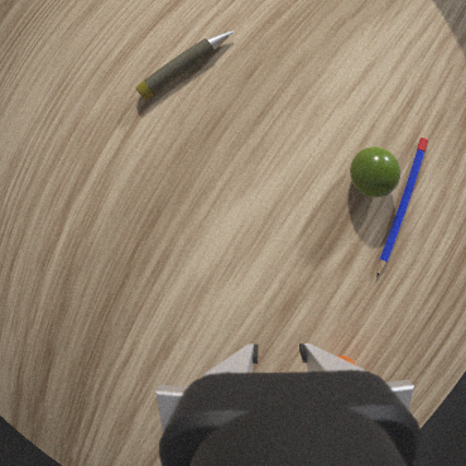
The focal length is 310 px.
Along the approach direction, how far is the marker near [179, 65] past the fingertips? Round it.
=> Still 9 cm.
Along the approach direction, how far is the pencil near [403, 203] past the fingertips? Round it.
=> Still 10 cm.
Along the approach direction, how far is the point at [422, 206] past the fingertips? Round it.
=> Still 11 cm.
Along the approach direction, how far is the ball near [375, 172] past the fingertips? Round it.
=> Still 6 cm.
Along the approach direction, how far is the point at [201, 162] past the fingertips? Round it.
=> Still 10 cm.
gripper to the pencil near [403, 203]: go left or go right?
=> The answer is right.
